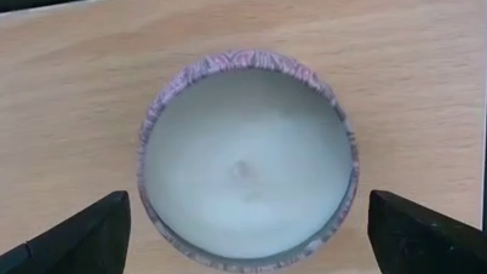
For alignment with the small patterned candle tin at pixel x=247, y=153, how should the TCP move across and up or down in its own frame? left 0.003 metres / up 0.014 metres
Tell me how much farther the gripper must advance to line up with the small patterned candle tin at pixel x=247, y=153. 0.009 metres
